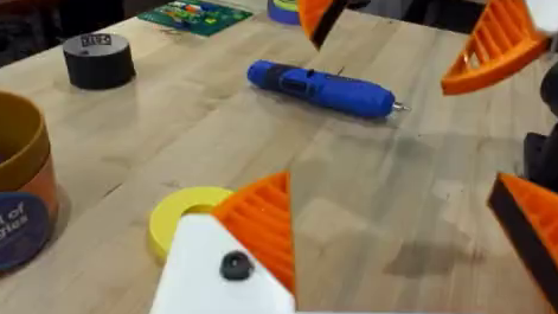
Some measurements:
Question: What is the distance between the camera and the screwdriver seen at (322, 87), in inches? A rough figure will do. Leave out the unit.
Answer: 22

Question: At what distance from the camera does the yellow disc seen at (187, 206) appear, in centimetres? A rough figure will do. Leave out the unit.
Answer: 39

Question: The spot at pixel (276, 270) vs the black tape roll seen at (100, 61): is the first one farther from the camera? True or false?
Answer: False

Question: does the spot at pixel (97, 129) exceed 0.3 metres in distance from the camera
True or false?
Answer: True

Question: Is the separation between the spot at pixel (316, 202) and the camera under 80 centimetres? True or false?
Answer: True

